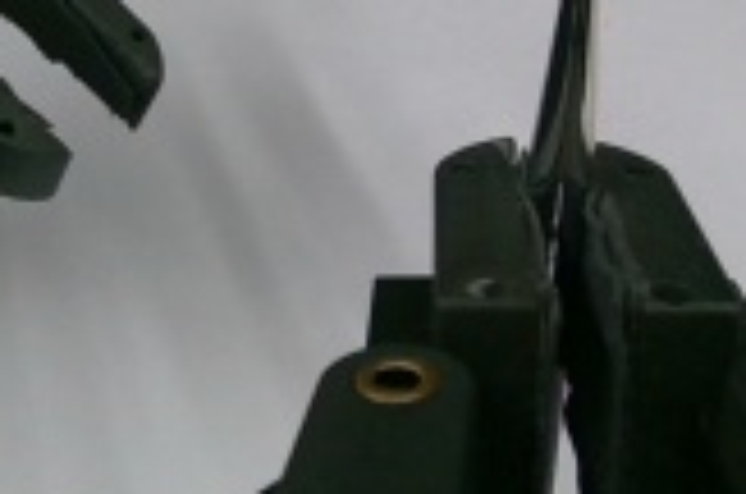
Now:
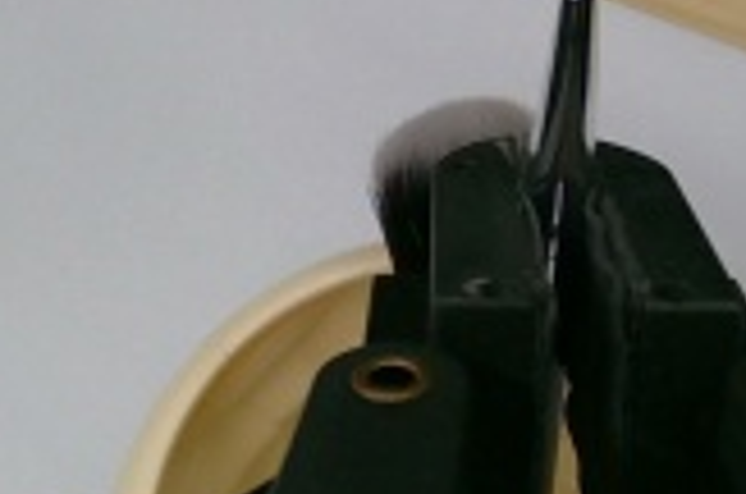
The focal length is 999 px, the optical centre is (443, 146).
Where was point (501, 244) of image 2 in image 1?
on the gripper
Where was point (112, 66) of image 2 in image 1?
out of view
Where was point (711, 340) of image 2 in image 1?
on the gripper
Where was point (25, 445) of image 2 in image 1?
out of view
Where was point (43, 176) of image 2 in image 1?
out of view
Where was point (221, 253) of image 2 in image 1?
out of view
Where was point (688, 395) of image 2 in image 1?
on the gripper
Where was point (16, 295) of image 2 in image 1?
out of view
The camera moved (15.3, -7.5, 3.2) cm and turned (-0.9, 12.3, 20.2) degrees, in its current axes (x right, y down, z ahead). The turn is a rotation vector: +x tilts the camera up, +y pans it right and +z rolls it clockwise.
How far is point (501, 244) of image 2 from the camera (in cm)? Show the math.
Same point in image 1: it moves with the camera, so can't triangulate
Estimated depth ≈ 8.5 cm
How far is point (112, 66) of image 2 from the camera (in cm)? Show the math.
Same point in image 1: out of view, so can't triangulate
Estimated depth ≈ 36.6 cm
